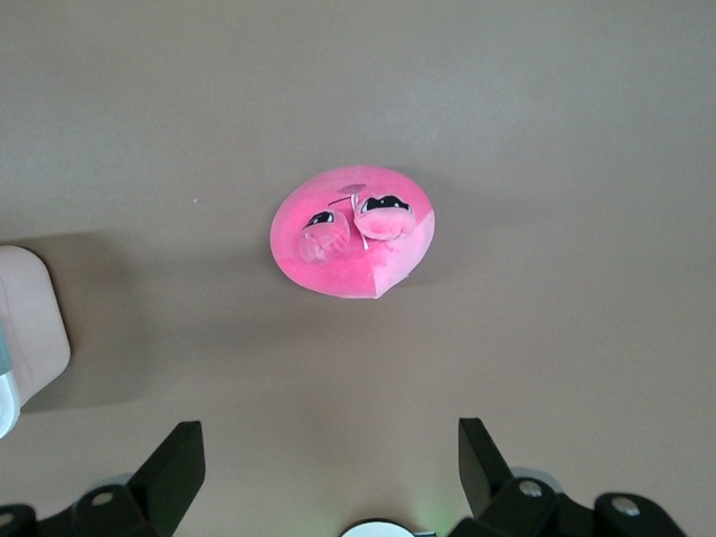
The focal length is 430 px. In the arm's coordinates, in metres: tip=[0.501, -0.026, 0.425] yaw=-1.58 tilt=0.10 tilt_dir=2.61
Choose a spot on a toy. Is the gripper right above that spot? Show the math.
Toy: pixel (352, 229)
Spot straight below the gripper: (361, 273)
Error right in the image ≈ -0.007 m
Error up in the image ≈ 0.045 m
Image right, in the arm's axes = (cos(yaw), sin(yaw)) = (cos(-1.58), sin(-1.58)) = (-0.009, -1.000)
Image up, in the arm's axes = (-sin(yaw), cos(yaw)) = (1.000, -0.009)
Move = error right × image right + error up × image up = -0.007 × (-0.009, -1.000) + 0.045 × (1.000, -0.009) = (0.045, 0.007) m
Target = tip + move = (0.501, -0.026) + (0.045, 0.007) = (0.546, -0.019) m
Length of the move = √(0.045² + 0.007²) = 0.046 m
Lined up (within 0.02 m)? 0.046 ≥ 0.02, so no
